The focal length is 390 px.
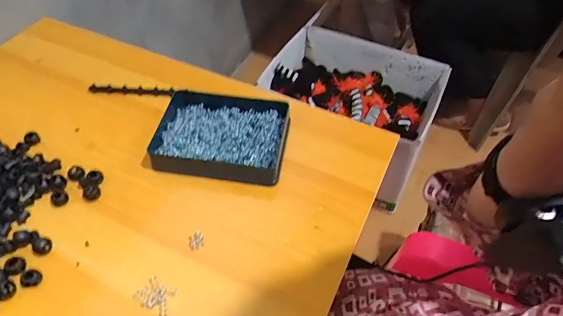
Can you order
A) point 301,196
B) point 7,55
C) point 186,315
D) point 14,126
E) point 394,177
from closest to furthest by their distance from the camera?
point 186,315 < point 301,196 < point 14,126 < point 7,55 < point 394,177

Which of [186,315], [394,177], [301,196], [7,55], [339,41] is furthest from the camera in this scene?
[339,41]

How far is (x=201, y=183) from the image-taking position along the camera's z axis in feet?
1.446

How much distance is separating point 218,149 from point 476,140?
3.095ft

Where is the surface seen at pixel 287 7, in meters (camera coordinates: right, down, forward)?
(0.019, -0.462, 1.209)

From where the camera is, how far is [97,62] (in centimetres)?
57.6

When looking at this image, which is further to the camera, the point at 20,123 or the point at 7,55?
the point at 7,55

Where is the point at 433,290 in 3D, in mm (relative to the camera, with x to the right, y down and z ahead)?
(159, 138, 411)

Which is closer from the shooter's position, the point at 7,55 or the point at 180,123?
the point at 180,123

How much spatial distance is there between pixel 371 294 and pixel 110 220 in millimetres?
284

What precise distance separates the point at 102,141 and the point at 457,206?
0.404m

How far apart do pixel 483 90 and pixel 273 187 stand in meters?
0.864

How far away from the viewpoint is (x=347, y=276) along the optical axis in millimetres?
444

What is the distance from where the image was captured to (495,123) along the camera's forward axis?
1098 millimetres

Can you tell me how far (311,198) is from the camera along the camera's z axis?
43.5 cm

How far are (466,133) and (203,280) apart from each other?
1026 mm

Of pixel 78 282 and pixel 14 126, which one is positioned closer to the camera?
pixel 78 282

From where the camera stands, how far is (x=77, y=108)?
0.516 meters

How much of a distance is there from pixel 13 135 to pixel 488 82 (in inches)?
41.49

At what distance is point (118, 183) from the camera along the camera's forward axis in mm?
443

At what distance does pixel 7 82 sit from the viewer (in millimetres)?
556

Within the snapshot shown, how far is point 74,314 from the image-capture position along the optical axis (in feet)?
1.159

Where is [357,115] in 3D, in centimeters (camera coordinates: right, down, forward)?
(17.2, -9.7, 89.5)
